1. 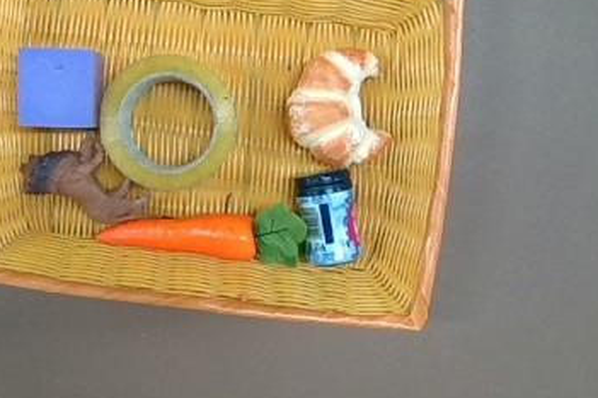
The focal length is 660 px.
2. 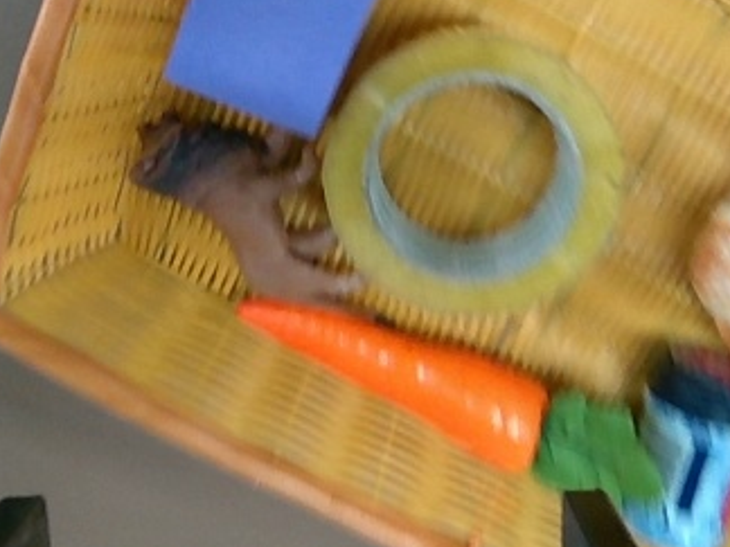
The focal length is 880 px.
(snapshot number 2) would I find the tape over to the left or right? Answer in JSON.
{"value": "right"}
